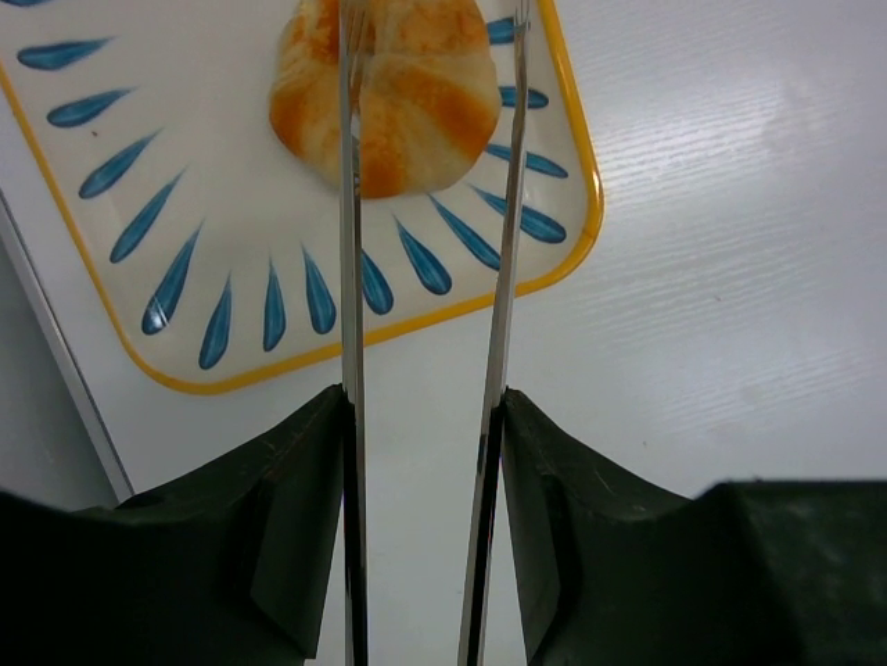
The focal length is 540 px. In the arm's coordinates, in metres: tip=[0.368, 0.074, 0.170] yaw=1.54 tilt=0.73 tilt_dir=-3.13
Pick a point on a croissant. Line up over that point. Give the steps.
Croissant: at (430, 103)
Spot straight below the gripper: (445, 328)
Gap right in the picture ≈ -0.003 m
Gap up in the picture ≈ 0.104 m
Picture right, in the arm's axes = (cos(yaw), sin(yaw)) = (cos(1.54), sin(1.54)) = (0.031, 1.000)
Picture up, in the arm's axes = (-sin(yaw), cos(yaw)) = (-1.000, 0.031)
Move = gap right × picture right + gap up × picture up = -0.003 × (0.031, 1.000) + 0.104 × (-1.000, 0.031) = (-0.104, 0.000) m
Target = tip + move = (0.368, 0.074) + (-0.104, 0.000) = (0.264, 0.074) m
Length of the move = √((-0.104)² + 0.000²) = 0.104 m
Already lined up (within 0.02 m)? 0.104 ≥ 0.02, so no
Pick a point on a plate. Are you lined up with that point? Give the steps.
Plate: at (204, 232)
Spot straight below the gripper: (445, 328)
Gap right in the picture ≈ -0.129 m
Gap up in the picture ≈ 0.054 m
Picture right, in the arm's axes = (cos(yaw), sin(yaw)) = (cos(1.54), sin(1.54)) = (0.031, 1.000)
Picture up, in the arm's axes = (-sin(yaw), cos(yaw)) = (-1.000, 0.031)
Move = gap right × picture right + gap up × picture up = -0.129 × (0.031, 1.000) + 0.054 × (-1.000, 0.031) = (-0.058, -0.127) m
Target = tip + move = (0.368, 0.074) + (-0.058, -0.127) = (0.310, -0.053) m
Length of the move = √((-0.058)² + (-0.127)²) = 0.140 m
Lined up (within 0.02 m)? 0.140 ≥ 0.02, so no
